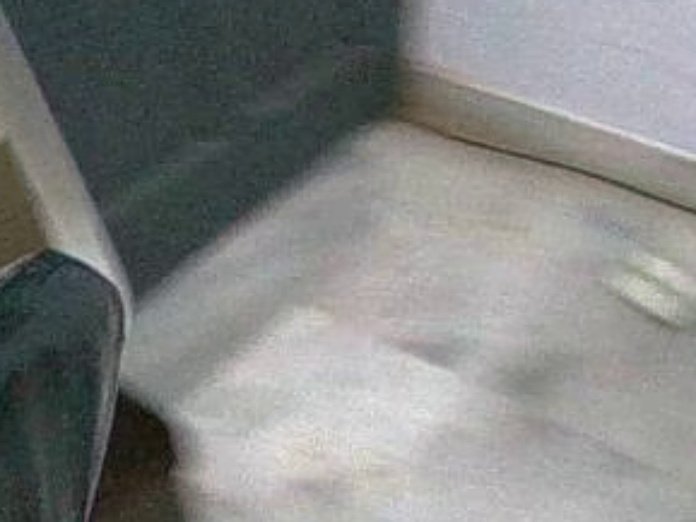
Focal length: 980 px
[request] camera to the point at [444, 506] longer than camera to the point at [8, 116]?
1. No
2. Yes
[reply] 2. Yes
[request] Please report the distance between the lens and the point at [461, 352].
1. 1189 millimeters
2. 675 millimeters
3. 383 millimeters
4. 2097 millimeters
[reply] 1. 1189 millimeters
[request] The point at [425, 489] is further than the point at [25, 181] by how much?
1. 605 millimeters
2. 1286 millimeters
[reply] 1. 605 millimeters
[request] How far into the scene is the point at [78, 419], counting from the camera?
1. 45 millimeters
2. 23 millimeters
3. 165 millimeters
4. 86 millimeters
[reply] 4. 86 millimeters
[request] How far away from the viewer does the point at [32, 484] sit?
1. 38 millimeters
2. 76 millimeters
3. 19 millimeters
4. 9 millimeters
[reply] 2. 76 millimeters
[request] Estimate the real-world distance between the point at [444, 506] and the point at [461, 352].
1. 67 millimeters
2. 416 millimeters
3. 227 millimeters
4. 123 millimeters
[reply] 3. 227 millimeters
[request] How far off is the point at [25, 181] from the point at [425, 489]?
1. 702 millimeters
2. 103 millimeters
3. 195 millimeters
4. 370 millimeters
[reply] 1. 702 millimeters
